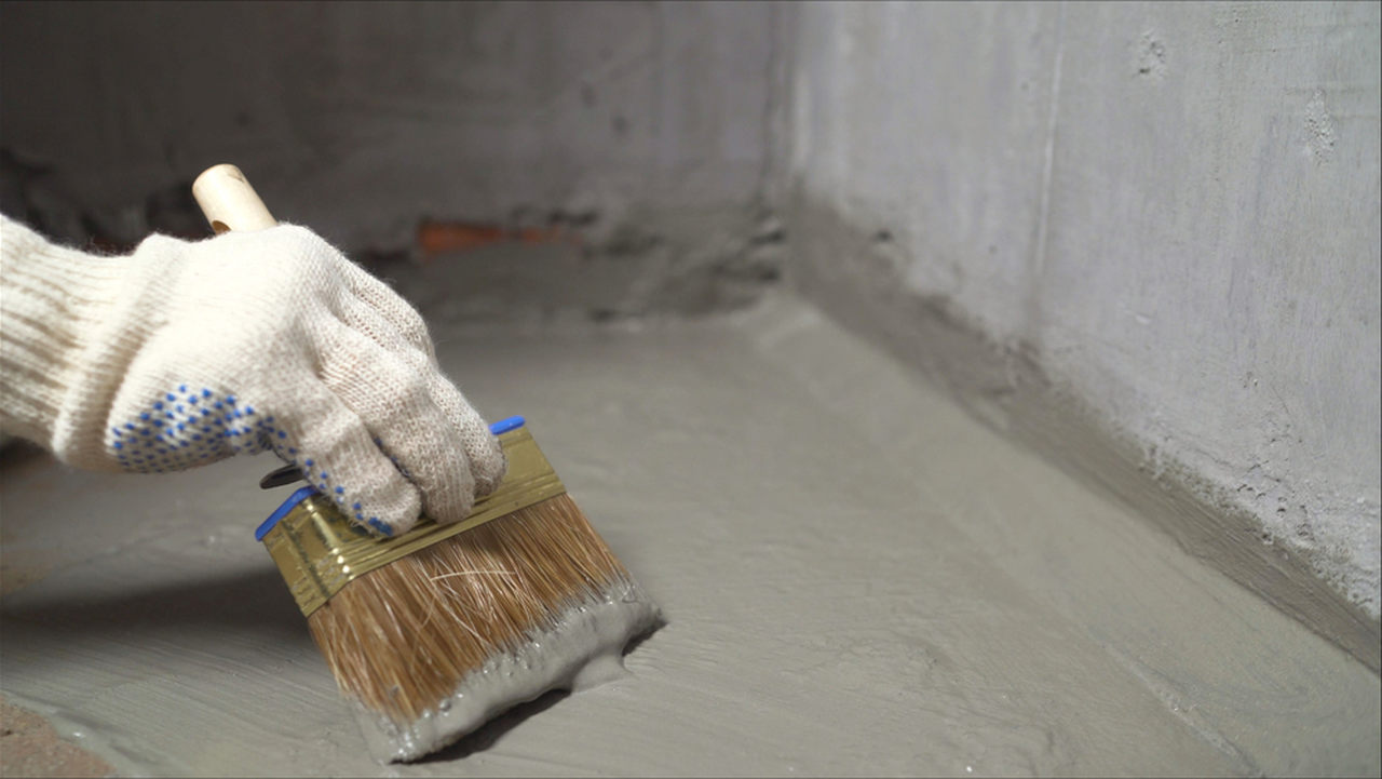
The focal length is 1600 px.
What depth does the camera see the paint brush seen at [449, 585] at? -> 61 centimeters.
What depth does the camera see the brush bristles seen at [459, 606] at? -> 60 centimeters.
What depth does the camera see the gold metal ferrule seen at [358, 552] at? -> 59 centimeters.
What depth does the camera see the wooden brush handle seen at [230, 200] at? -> 66 centimeters.
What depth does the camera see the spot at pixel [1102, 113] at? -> 73 centimeters.
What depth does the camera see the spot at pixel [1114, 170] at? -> 72 centimeters.
